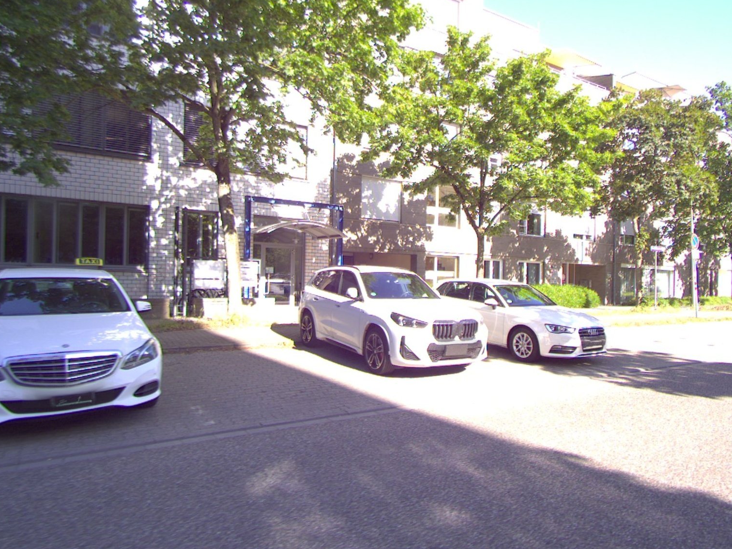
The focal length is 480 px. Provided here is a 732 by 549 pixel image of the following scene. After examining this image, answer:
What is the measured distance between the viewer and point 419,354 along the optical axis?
6.82 m

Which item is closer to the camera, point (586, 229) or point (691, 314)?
point (691, 314)

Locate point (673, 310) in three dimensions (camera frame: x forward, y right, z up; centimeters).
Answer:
(2007, 1287, -145)

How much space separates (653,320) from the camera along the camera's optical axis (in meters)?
16.5

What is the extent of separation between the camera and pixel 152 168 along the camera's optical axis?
1570 centimetres

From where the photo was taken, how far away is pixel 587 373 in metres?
7.68

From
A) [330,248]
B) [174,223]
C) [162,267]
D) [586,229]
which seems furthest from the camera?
[586,229]

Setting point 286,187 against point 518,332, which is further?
point 286,187

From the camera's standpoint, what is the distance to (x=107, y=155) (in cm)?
1501

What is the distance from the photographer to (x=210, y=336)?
368 inches

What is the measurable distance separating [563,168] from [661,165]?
7.66m

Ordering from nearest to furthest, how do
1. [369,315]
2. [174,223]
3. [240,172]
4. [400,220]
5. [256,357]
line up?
[369,315], [256,357], [174,223], [240,172], [400,220]

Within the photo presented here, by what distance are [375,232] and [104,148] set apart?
10.4m

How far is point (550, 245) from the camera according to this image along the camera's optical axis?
26.2 m

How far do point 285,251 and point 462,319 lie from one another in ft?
52.1

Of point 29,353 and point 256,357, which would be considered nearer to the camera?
point 29,353

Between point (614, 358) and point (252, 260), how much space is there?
10146 millimetres

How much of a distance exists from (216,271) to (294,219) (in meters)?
3.08

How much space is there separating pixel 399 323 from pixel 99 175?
12531 mm

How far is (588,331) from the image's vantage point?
27.9ft

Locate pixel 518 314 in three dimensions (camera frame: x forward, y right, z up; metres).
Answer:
(8.78, 2.80, -0.72)

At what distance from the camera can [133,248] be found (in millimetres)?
20769

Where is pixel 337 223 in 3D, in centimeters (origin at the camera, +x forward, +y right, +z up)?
(1762, -107, 181)
